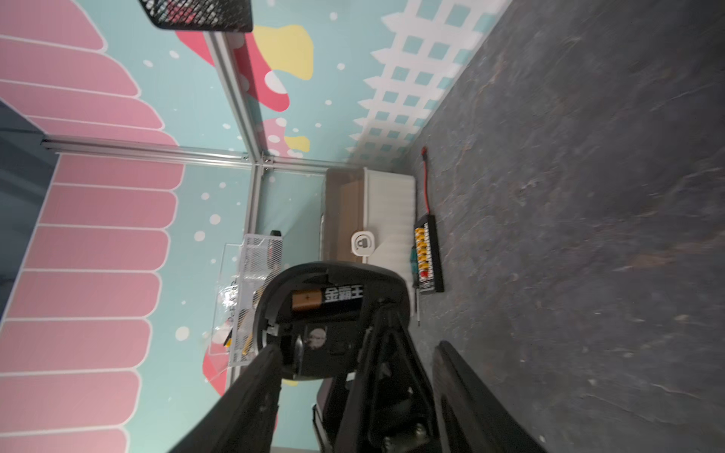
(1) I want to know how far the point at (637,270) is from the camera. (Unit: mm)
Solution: 198
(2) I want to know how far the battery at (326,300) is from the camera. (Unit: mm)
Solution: 139
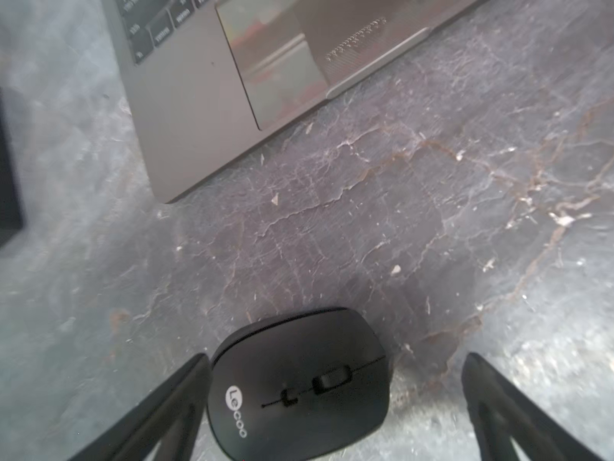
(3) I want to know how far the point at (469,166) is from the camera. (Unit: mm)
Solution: 108
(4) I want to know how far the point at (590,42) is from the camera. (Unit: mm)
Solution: 90
